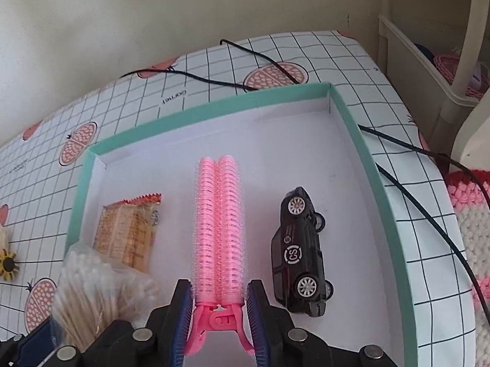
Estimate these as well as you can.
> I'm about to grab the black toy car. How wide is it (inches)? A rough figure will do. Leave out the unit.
1
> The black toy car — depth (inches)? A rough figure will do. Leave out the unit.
5
